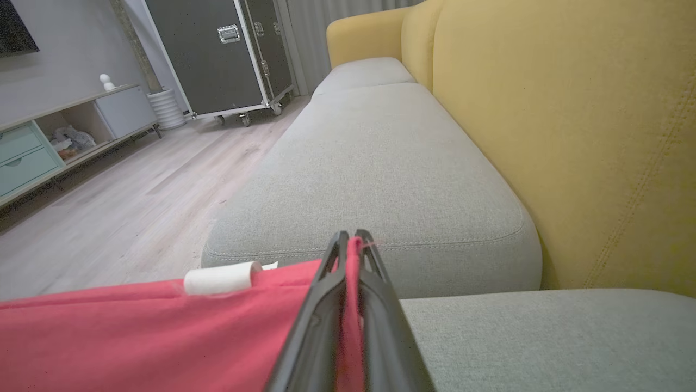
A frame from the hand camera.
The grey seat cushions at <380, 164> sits 0.533 metres from the camera.
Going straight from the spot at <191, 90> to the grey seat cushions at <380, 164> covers 2.352 metres.
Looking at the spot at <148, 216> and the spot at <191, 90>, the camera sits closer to the spot at <148, 216>.
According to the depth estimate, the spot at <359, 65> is 1.868 metres from the camera.
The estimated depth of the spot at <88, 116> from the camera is 1.958 metres.
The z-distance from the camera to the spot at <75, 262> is 1.063 metres.
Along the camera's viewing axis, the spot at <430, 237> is 0.381 metres out.
